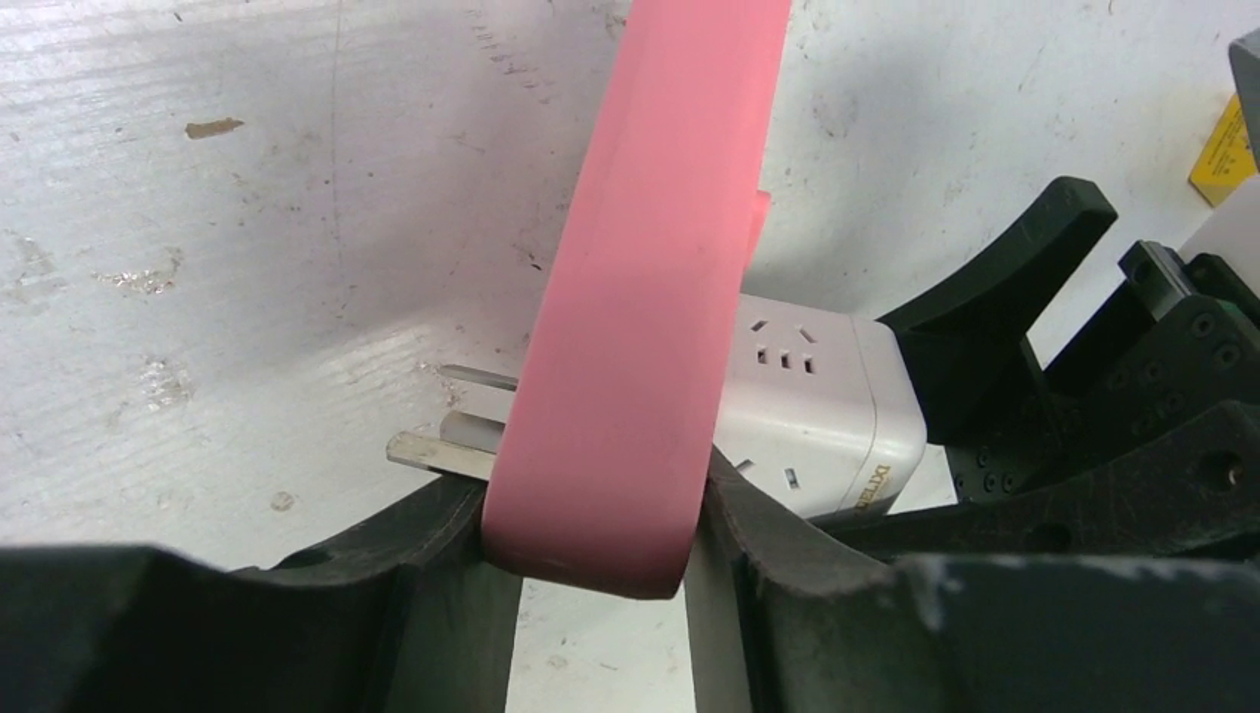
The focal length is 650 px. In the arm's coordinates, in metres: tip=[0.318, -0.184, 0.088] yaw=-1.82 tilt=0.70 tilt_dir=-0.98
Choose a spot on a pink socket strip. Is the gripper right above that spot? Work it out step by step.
Pink socket strip: at (601, 464)
Spot straight below the gripper: (496, 336)
Gap right in the image: about -0.022 m (measured in the arm's xy plane; from this camera angle, the point appears right of the landing spot)
Gap up in the image: about 0.022 m (measured in the arm's xy plane; from this camera angle, the point appears below the landing spot)
Image right, in the arm's axes = (cos(yaw), sin(yaw)) = (cos(-1.82), sin(-1.82)) = (-0.247, -0.969)
Image up, in the arm's axes = (-sin(yaw), cos(yaw)) = (0.969, -0.247)
Move = gap right * image right + gap up * image up = -0.022 * (-0.247, -0.969) + 0.022 * (0.969, -0.247) = (0.027, 0.016) m
Goal = tip + move = (0.318, -0.184) + (0.027, 0.016) = (0.345, -0.168) m
Length of the move = sqrt(0.027^2 + 0.016^2) = 0.031 m
Lined up (within 0.02 m)? 0.031 >= 0.02, so no
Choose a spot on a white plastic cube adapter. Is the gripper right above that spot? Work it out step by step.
White plastic cube adapter: at (820, 434)
Spot straight below the gripper: (496, 336)
Gap right in the image: about 0.050 m
Gap up in the image: about -0.004 m
Image right, in the arm's axes = (cos(yaw), sin(yaw)) = (cos(-1.82), sin(-1.82)) = (-0.247, -0.969)
Image up, in the arm's axes = (-sin(yaw), cos(yaw)) = (0.969, -0.247)
Move = gap right * image right + gap up * image up = 0.050 * (-0.247, -0.969) + (-0.004) * (0.969, -0.247) = (-0.016, -0.047) m
Goal = tip + move = (0.318, -0.184) + (-0.016, -0.047) = (0.302, -0.231) m
Length of the move = sqrt((-0.016)^2 + (-0.047)^2) = 0.050 m
Lined up (within 0.02 m)? 0.050 >= 0.02, so no
